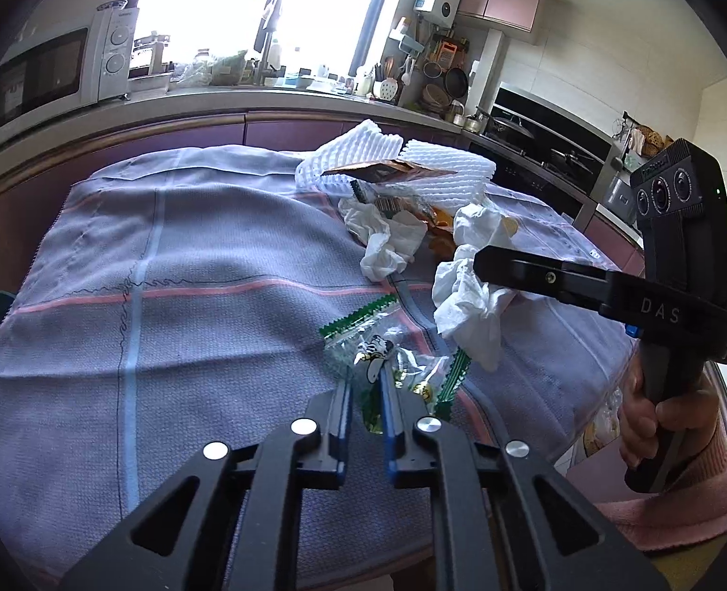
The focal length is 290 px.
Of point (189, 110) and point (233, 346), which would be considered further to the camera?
point (189, 110)

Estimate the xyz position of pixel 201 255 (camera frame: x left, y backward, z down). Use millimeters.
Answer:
(106, -166, -26)

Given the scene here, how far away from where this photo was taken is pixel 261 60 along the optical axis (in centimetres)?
80.3

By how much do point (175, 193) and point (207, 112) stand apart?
41.2cm

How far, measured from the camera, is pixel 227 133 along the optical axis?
0.511m

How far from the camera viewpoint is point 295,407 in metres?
0.116

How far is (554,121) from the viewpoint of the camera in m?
1.353

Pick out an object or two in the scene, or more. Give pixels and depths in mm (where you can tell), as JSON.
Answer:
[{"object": "cloth-covered tabletop", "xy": [174, 256], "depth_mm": 160}, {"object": "clear green-edged plastic wrapper", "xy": [384, 350]}]

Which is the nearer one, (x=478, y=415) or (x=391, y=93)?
(x=478, y=415)

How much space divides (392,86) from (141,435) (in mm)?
1917

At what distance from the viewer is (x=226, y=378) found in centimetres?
11.6

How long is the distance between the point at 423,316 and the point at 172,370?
15.0cm

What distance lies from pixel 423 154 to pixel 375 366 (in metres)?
0.274

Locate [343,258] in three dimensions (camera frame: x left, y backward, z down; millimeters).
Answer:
(14, -208, -26)

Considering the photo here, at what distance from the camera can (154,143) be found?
1.270 ft

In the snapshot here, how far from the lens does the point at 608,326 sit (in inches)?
10.01

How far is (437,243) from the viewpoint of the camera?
0.242m

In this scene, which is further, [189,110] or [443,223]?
[189,110]
